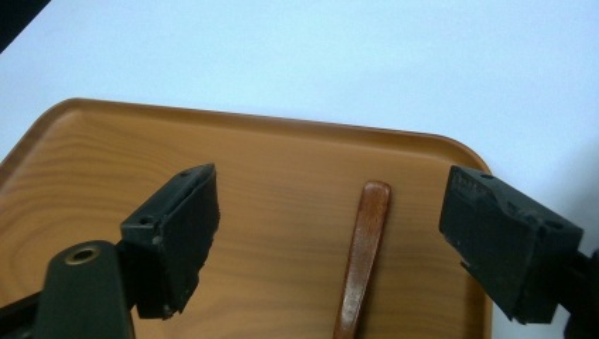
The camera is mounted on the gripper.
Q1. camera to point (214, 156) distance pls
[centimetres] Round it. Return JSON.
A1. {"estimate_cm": 23}

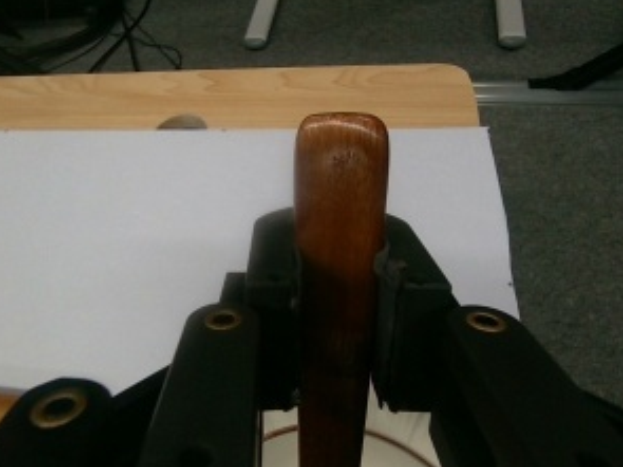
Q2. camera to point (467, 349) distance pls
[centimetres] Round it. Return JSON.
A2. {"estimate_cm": 7}

